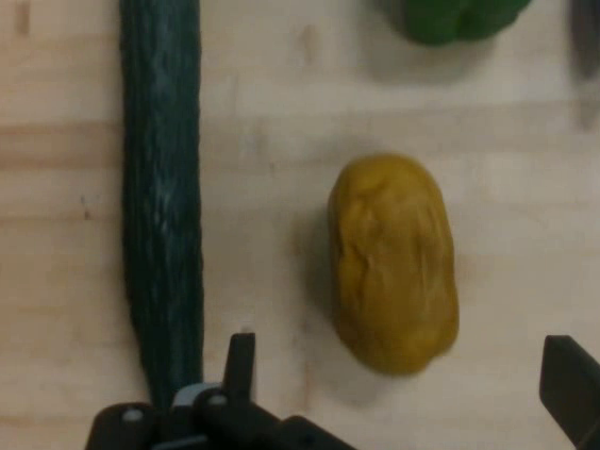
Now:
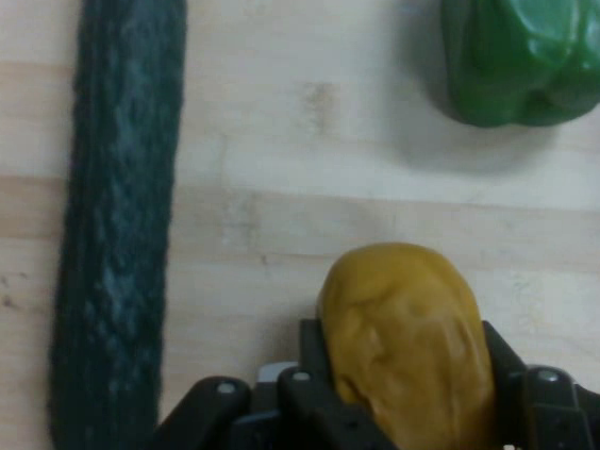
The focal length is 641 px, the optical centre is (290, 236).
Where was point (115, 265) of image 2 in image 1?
[162, 173]
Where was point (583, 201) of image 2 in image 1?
[519, 97]
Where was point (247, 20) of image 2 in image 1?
out of view
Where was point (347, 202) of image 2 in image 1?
[333, 117]
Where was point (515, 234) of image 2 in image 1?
[465, 128]
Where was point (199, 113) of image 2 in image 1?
[214, 59]
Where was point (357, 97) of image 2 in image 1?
[335, 33]
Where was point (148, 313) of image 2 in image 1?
[189, 206]
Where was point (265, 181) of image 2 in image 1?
[268, 107]
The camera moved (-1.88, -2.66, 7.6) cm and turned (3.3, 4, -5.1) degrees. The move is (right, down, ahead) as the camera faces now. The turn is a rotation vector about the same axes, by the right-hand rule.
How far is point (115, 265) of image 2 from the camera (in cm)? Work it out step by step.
In image 1: (162, 173)
Lens distortion: small
Corrected for the turn = (162, 173) rotated by (-3.3, -4, 5.1) degrees = (120, 196)
Shift in y = 196 - 265 = -69 px
Pixels from centre = 196 - 236 = -40 px
Depth = (focal length × move down - pixels from centre × move ahead) / shift = (641 × (-2.66) - (-40) × 7.6) / (-69) = (-1705.06 - (-304)) / (-69) = -1401.06 / (-69) = 20.3 cm
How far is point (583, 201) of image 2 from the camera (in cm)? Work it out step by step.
In image 1: (519, 97)
Lens distortion: small
Corrected for the turn = (519, 97) rotated by (-3.3, -4, 5.1) degrees = (477, 156)
Shift in x = 477 - 583 = -106 px
Pixels from centre = 477 - 290 = 187 px
Depth = (focal length × move right - pixels from centre × move ahead) / shift = (641 × (-1.88) - 187 × 7.6) / (-106) = (-1205.08 - 1421.2) / (-106) = -2626.28 / (-106) = 24.8 cm
